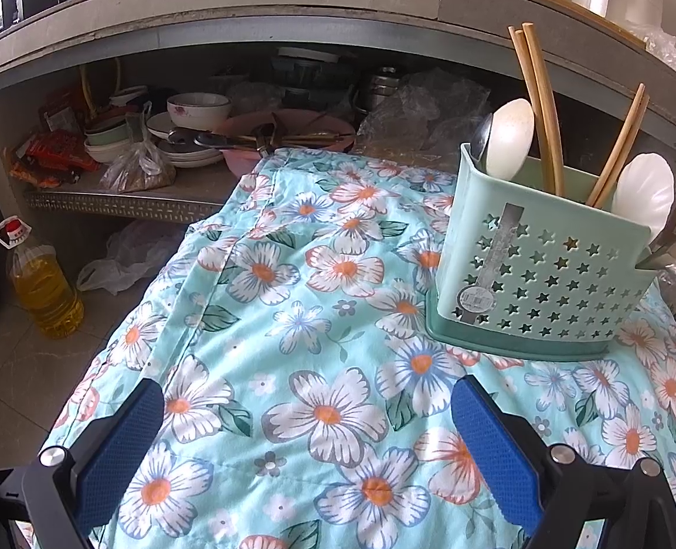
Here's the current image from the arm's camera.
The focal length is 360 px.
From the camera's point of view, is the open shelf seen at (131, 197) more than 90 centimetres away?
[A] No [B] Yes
[A]
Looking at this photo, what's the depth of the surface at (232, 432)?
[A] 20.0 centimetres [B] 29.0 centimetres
[A]
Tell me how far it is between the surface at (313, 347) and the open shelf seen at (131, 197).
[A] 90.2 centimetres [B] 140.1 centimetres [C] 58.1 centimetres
[C]
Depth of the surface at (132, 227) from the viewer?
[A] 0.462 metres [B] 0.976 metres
[B]
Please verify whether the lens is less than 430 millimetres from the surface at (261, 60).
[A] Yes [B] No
[B]
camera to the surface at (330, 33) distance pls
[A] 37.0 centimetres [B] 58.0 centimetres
[A]
